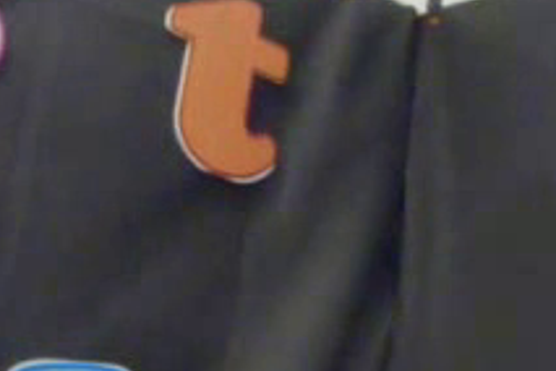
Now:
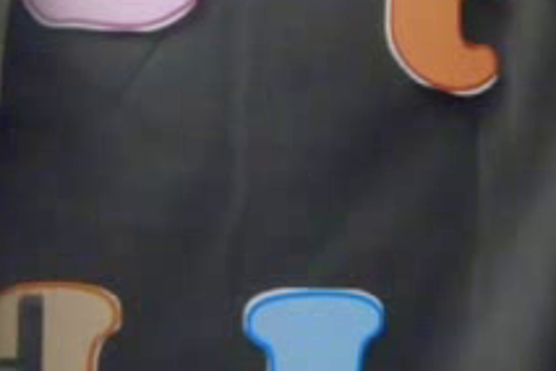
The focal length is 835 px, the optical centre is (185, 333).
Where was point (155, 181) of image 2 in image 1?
out of view
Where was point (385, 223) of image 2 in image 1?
[149, 301]
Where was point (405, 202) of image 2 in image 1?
[171, 282]
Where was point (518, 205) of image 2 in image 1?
[277, 290]
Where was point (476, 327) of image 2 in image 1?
out of view
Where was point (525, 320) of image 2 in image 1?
out of view
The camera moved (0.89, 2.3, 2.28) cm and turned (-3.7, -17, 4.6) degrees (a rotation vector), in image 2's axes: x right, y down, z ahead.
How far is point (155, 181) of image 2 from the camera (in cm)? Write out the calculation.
In image 1: out of view, so can't triangulate
Estimated depth ≈ 74.8 cm
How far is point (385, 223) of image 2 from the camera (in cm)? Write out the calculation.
In image 1: (149, 301)
Lens distortion: too large to triangulate
Estimated depth ≈ 81.0 cm
